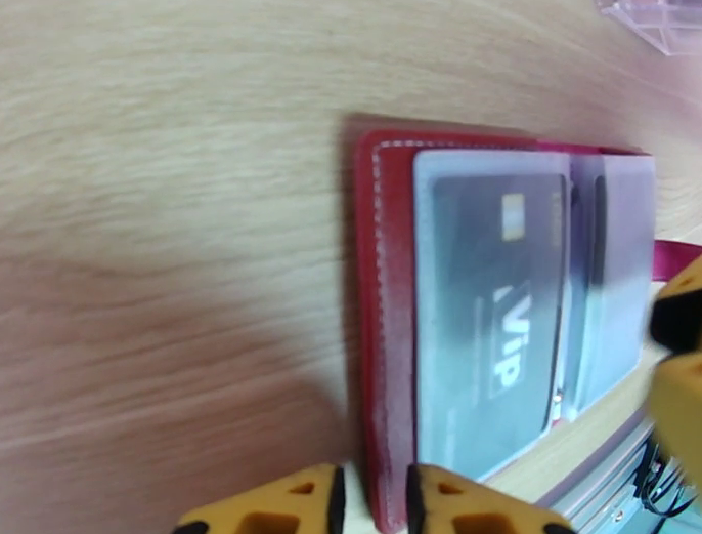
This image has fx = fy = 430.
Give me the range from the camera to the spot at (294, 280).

8.4 centimetres

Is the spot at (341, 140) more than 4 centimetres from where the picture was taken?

Yes

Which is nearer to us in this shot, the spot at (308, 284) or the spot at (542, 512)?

The spot at (542, 512)

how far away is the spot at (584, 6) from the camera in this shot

12.1 centimetres

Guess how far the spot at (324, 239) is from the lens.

8.6 centimetres

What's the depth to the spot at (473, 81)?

9.9 centimetres

